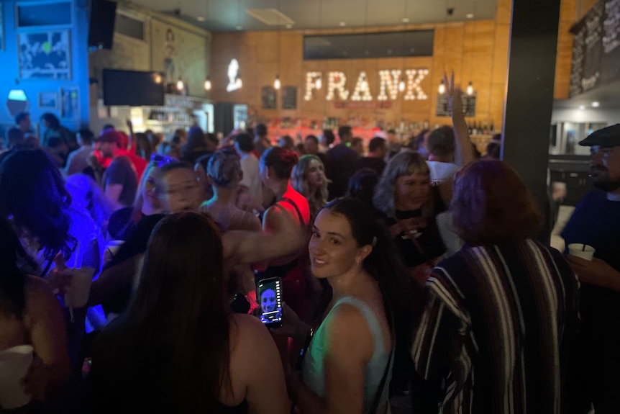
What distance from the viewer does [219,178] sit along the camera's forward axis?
2.60 meters

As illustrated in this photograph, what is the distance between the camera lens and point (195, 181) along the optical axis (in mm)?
2307

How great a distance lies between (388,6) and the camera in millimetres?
9203

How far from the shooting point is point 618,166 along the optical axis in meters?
1.94

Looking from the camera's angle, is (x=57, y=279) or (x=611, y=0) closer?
(x=57, y=279)

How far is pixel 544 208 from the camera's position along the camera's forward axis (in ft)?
9.14

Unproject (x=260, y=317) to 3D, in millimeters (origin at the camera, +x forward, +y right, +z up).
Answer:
(1611, -169, -381)

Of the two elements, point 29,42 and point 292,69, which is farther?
point 292,69

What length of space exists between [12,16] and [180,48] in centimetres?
342

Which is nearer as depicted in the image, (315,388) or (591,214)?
(315,388)

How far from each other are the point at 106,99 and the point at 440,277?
8.09 metres

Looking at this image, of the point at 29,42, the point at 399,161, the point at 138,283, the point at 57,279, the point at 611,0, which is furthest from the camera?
the point at 29,42

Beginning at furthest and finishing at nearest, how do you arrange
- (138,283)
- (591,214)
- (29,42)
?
(29,42)
(591,214)
(138,283)

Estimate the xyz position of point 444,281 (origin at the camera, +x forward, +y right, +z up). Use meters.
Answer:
(1.39, 0.40, -0.22)

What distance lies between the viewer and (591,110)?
9.63 m

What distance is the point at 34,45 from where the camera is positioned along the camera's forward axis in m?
8.82

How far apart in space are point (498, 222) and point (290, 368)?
1197 millimetres

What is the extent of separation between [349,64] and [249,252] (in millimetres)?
10166

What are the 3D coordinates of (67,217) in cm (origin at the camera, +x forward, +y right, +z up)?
(213, -110, -5)

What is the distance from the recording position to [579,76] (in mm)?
8039

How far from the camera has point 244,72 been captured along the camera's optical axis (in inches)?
481

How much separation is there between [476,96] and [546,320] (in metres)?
9.98

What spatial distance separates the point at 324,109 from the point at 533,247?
1052 cm
